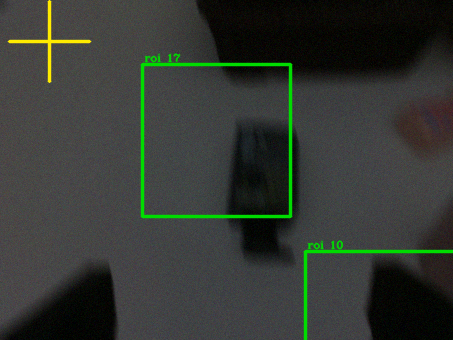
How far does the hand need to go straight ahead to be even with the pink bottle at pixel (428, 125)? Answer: 32.5 centimeters
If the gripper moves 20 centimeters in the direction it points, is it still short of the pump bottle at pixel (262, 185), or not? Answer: yes
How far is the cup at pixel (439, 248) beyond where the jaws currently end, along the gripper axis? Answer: 20.3 centimeters
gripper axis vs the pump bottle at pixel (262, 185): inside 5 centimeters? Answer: no
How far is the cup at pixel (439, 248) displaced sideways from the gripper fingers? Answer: right by 17.1 centimeters
